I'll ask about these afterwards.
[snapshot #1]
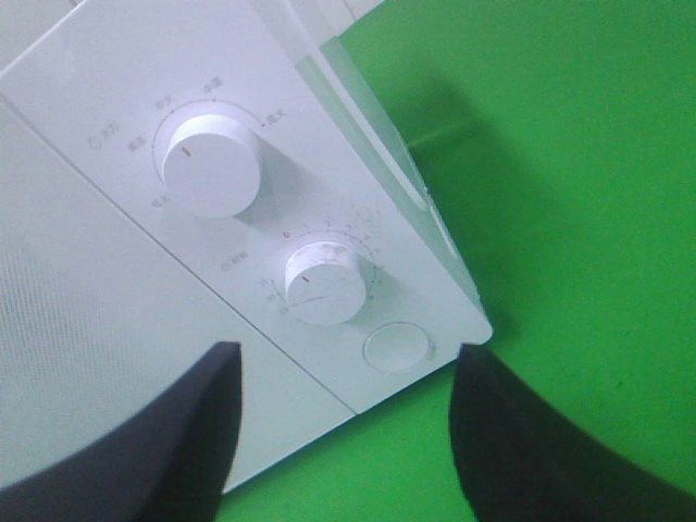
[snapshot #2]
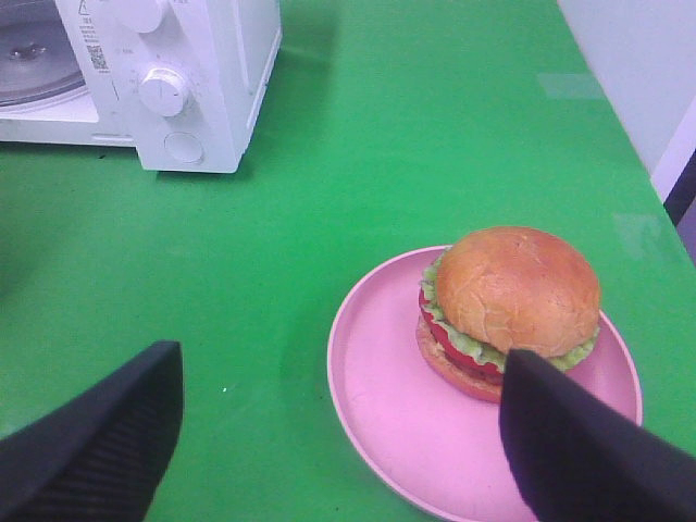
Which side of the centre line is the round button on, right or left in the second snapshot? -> left
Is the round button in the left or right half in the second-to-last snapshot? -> left
